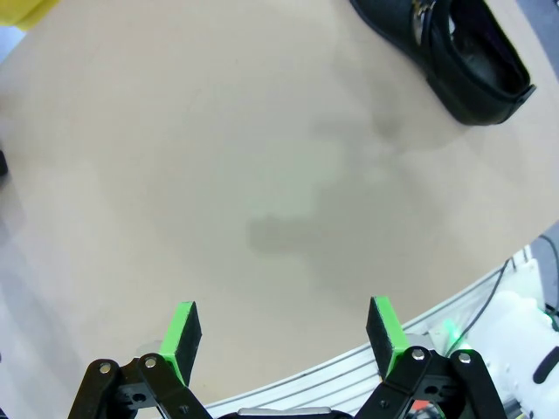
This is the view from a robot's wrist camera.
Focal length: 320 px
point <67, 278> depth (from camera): 34.5cm
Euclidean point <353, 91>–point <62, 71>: 36.0cm
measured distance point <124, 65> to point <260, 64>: 16.0cm
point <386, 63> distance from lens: 29.0cm
